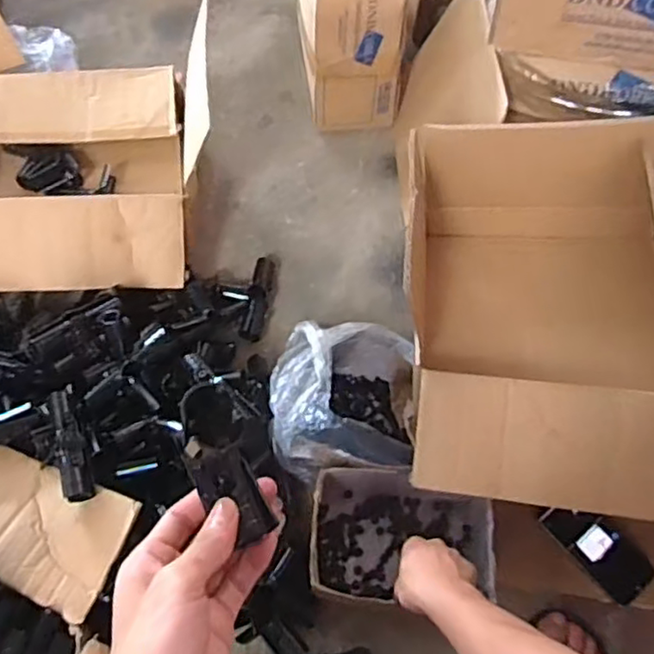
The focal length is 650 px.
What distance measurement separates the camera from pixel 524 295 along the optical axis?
856 mm

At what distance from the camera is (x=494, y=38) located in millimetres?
874

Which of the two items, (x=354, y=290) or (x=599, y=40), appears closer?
(x=599, y=40)

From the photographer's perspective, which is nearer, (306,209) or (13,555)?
(13,555)

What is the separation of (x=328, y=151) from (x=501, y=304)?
0.443 m

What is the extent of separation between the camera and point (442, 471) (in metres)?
0.745

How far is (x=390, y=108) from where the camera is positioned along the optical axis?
111.8 centimetres

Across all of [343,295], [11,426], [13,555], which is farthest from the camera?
[343,295]

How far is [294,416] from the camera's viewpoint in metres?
0.773

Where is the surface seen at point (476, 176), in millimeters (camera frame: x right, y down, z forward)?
(191, -195, 860)

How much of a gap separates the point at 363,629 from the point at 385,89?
817 mm

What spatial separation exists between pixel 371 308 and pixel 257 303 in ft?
0.566

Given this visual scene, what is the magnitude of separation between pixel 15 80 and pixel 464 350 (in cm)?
79.0

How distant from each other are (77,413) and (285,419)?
0.250 m

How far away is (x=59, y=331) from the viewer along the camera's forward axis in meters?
0.780

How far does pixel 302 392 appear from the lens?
794 millimetres

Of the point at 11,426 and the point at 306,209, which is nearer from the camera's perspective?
the point at 11,426

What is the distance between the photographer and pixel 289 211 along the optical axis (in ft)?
3.515

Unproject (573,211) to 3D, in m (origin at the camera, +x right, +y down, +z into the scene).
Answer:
(0.302, -0.142, 0.827)

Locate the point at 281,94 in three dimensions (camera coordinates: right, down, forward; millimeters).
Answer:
(-84, -418, 1172)

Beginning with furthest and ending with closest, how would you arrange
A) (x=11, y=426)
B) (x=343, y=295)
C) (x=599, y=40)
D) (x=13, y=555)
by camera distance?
(x=343, y=295), (x=599, y=40), (x=11, y=426), (x=13, y=555)

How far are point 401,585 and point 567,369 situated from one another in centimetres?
34.7

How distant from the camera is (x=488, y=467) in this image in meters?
0.738
